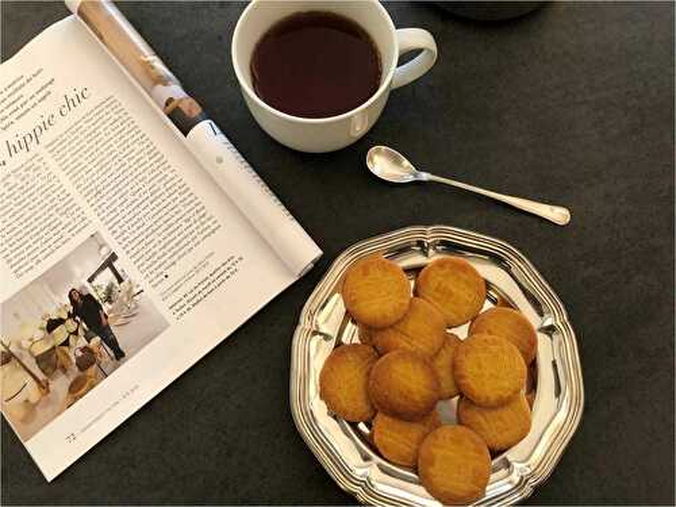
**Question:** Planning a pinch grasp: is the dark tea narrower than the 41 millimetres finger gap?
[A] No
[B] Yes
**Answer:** [A] No

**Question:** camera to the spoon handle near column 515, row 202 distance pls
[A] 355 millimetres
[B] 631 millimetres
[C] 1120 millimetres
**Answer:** [B] 631 millimetres

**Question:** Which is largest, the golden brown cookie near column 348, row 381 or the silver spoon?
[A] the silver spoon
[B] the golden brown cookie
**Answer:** [A] the silver spoon

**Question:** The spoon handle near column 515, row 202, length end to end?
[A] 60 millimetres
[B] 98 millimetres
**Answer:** [B] 98 millimetres

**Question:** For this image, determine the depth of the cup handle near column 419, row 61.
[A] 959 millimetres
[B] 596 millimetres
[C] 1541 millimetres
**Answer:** [B] 596 millimetres

